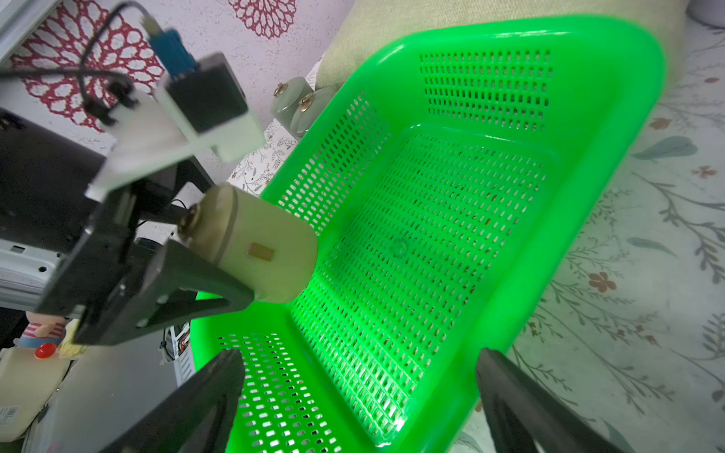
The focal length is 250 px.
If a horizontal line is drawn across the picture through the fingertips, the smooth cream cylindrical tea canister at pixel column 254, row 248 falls above it.
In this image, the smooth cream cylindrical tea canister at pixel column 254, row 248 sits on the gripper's left.
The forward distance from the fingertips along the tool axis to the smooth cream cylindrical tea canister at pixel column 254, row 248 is 9.0 centimetres.
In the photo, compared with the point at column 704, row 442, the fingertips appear higher.
